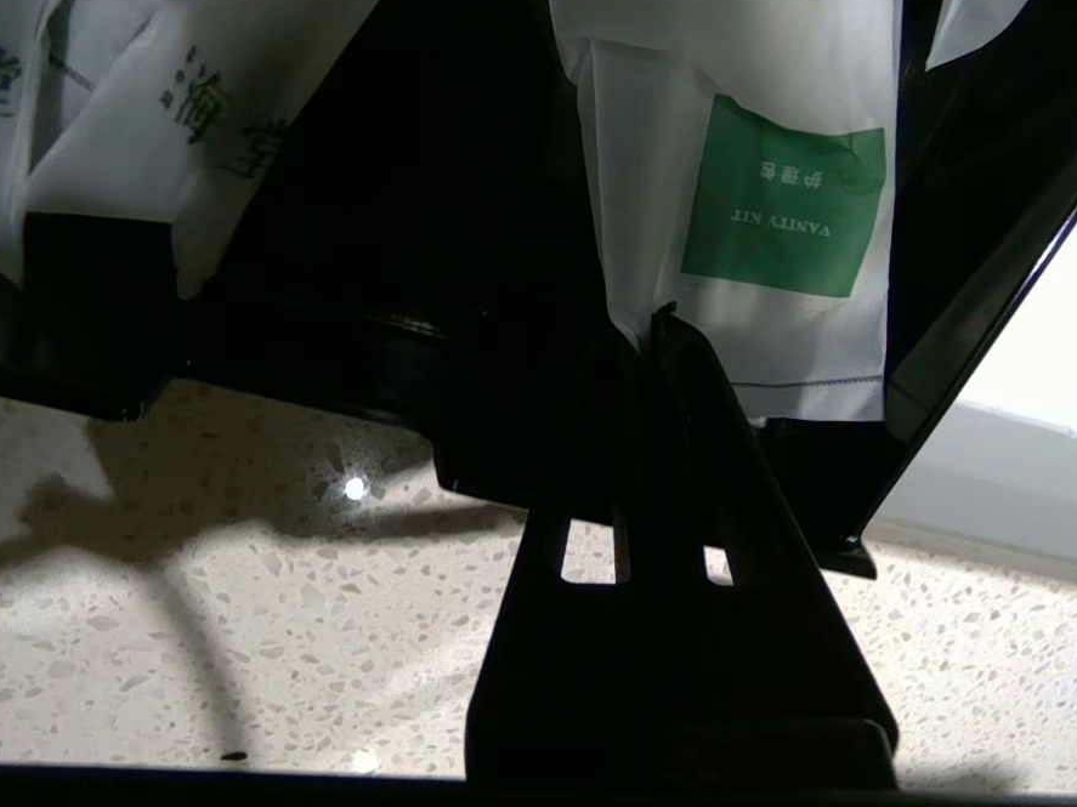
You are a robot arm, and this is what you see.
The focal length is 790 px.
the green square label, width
3.2cm

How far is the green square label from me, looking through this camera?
13.4cm

